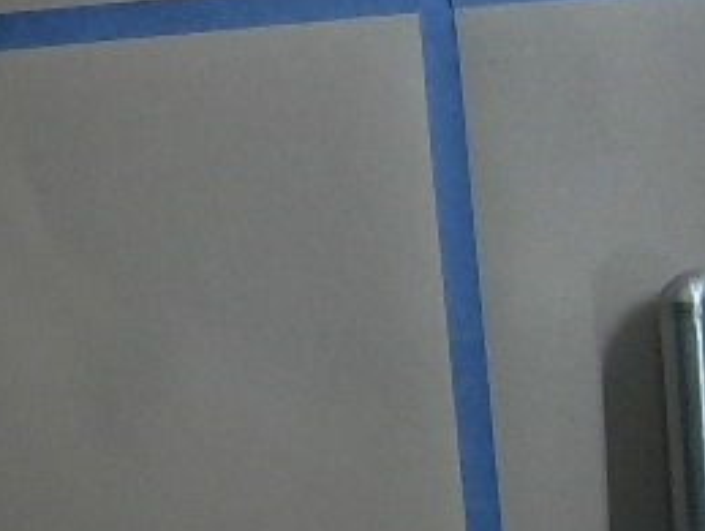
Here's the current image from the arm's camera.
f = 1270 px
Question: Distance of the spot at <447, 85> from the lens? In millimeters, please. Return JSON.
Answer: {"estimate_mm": 351}

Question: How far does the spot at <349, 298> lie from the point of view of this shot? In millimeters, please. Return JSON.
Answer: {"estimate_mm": 347}

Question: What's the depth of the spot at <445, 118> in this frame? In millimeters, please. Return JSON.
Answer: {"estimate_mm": 351}

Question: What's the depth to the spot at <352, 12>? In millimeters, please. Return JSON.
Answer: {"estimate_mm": 349}

